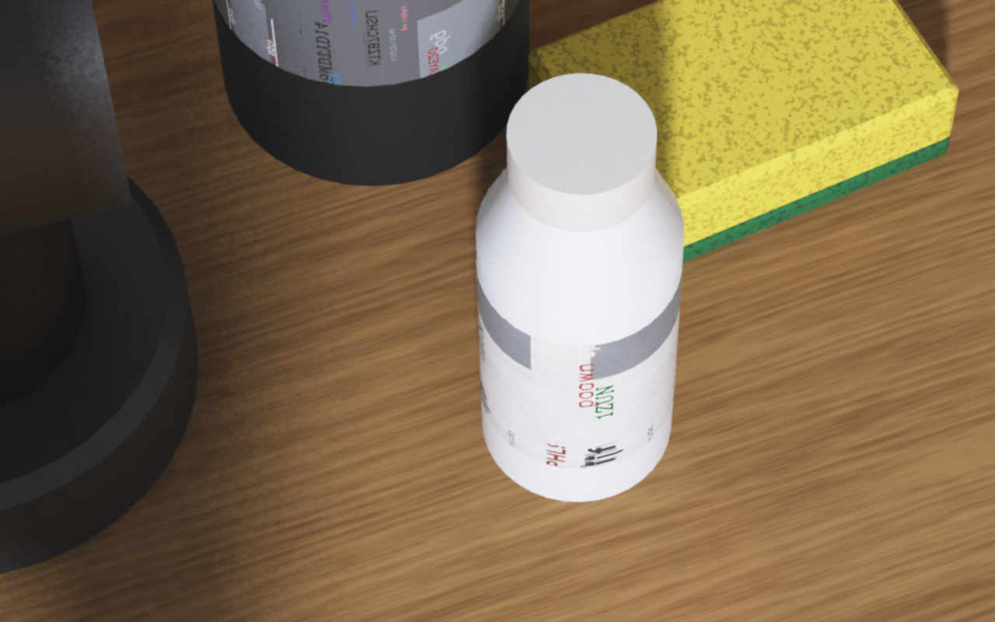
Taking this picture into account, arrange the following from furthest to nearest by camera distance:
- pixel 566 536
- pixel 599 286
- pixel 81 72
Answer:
pixel 566 536
pixel 599 286
pixel 81 72

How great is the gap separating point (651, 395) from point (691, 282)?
6.4 cm

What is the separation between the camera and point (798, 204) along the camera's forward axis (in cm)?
73.6

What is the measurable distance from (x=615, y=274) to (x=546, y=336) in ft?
0.07

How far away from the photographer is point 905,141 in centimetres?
73.5

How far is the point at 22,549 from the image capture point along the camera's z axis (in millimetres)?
680

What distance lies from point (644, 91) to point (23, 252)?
0.540 ft

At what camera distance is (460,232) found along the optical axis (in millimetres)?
739

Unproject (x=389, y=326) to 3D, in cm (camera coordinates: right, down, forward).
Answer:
(-2.5, 0.4, 72.5)

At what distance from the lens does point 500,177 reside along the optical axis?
25.17 inches

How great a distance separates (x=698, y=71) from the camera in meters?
0.73

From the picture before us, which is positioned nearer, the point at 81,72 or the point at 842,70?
the point at 81,72

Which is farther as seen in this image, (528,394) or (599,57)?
(599,57)

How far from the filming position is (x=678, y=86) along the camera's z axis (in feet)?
2.39

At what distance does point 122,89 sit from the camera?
0.76 m

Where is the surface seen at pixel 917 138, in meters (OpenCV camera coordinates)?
(0.100, -0.041, 0.736)
